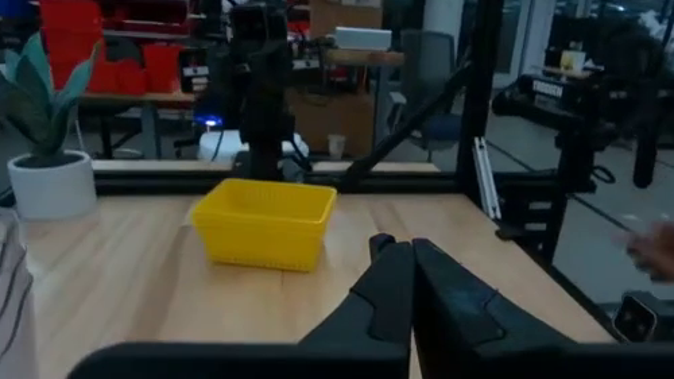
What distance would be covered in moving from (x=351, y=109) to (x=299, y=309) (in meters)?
2.127

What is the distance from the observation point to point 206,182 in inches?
30.05

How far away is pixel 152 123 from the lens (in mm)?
2658

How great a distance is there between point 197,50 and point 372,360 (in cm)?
61.1

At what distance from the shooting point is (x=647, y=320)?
383mm

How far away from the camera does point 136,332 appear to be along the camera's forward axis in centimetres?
41.3

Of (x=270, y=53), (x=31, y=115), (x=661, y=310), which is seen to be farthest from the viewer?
(x=31, y=115)

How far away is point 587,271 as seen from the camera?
79.54 inches

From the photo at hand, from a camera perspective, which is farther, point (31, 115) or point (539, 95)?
point (539, 95)

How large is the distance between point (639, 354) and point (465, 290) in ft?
0.140

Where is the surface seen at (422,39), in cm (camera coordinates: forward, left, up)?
(265.7, -53.2, 92.6)

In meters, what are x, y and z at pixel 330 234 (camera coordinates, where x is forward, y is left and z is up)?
(0.619, 0.007, -0.063)

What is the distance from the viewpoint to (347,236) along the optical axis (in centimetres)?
61.2

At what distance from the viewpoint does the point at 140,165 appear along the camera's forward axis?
2.849 ft

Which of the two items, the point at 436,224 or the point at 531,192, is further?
the point at 531,192

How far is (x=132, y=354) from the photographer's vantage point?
1.42 inches

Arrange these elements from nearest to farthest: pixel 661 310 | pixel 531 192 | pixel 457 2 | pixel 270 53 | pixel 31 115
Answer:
1. pixel 661 310
2. pixel 270 53
3. pixel 31 115
4. pixel 531 192
5. pixel 457 2

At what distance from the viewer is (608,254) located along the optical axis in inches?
85.89

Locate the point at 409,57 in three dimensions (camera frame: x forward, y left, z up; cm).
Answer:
(264.6, -44.6, 81.1)

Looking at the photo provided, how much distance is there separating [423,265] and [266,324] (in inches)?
14.60

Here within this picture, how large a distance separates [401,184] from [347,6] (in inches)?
75.78

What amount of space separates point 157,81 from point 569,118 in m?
1.892

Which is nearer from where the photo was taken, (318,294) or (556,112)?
(318,294)
